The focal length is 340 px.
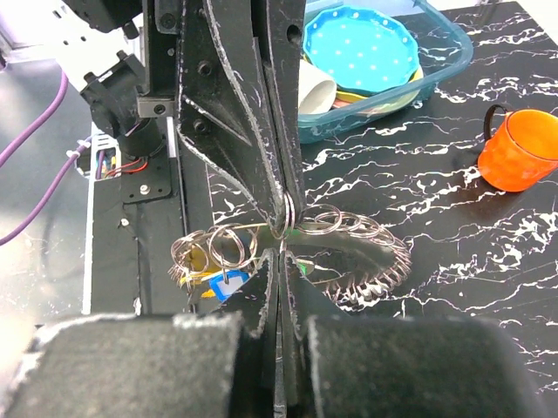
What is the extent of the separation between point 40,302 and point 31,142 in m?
0.269

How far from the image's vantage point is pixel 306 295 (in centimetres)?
9.3

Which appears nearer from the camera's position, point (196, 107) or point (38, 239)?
point (196, 107)

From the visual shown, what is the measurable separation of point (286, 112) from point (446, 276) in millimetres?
381

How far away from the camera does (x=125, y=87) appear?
401mm

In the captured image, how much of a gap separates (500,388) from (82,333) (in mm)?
39

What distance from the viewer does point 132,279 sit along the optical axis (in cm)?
42.7

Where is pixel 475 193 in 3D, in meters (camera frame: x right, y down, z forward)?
(0.282, -0.028, 0.495)

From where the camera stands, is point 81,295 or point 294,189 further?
point 81,295

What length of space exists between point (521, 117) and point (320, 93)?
279 mm

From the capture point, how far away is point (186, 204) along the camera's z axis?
0.488 meters

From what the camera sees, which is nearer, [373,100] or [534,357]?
[534,357]

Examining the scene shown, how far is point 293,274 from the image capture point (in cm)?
11.0

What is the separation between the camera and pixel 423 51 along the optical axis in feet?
2.110

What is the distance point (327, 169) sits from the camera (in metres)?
0.514

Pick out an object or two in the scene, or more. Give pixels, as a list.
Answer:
- keyring (335, 225)
- keys (228, 285)

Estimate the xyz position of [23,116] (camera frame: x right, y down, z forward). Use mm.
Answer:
(-428, -160, 559)

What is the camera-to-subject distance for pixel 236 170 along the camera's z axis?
0.165 meters
